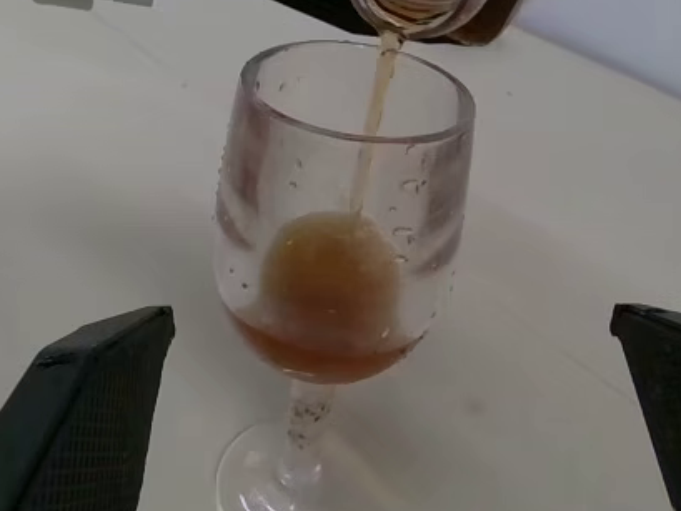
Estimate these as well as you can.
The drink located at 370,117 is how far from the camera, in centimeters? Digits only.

18.5

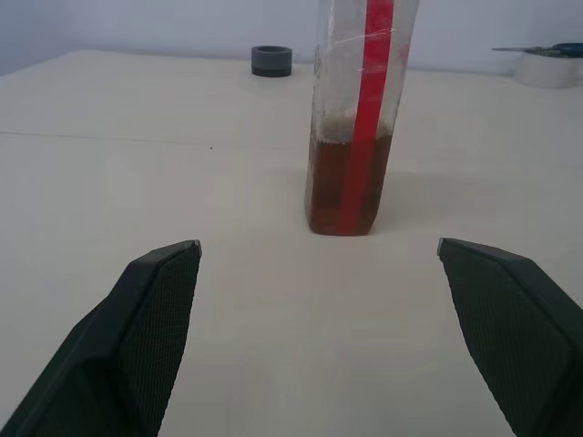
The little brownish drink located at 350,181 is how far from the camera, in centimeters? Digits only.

21.4

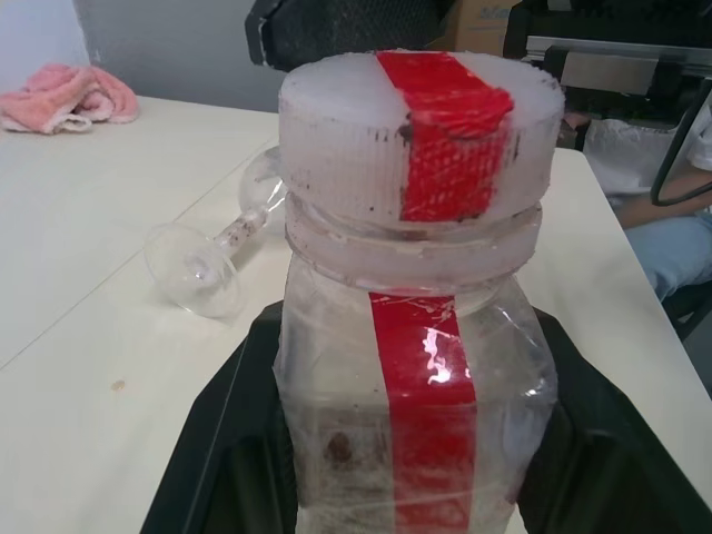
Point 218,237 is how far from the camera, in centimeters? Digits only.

33.9

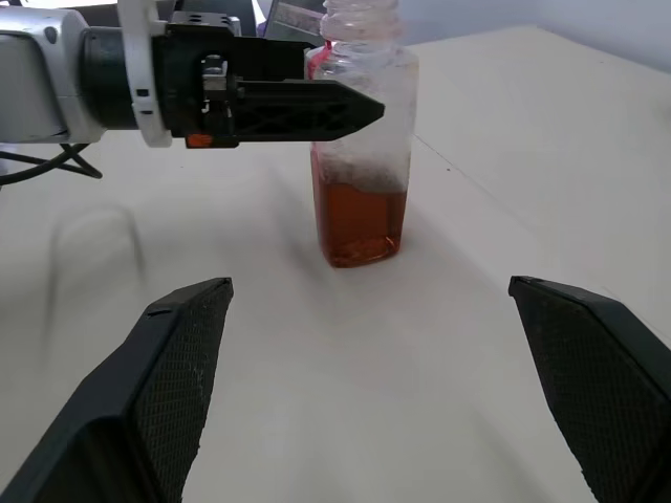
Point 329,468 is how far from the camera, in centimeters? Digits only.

19.1

